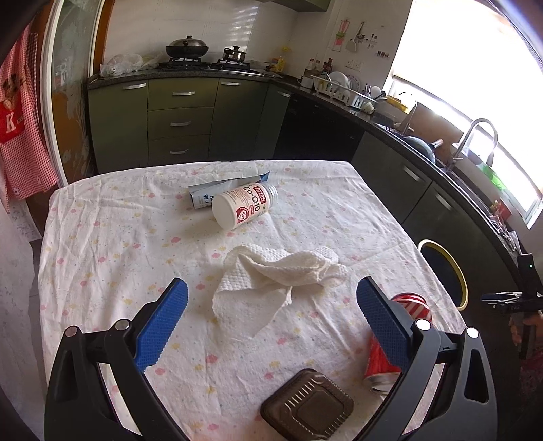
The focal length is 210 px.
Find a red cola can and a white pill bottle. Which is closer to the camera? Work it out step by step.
Red cola can: pixel (381, 376), depth ≈ 13.2 cm
White pill bottle: pixel (234, 207), depth ≈ 23.9 cm
Depths: 13.2 < 23.9
Closer to the camera: red cola can
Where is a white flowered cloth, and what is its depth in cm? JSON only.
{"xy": [121, 233], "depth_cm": 21.5}
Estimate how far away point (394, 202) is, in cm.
83.4
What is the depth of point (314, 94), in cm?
109.3
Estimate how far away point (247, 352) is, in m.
0.166
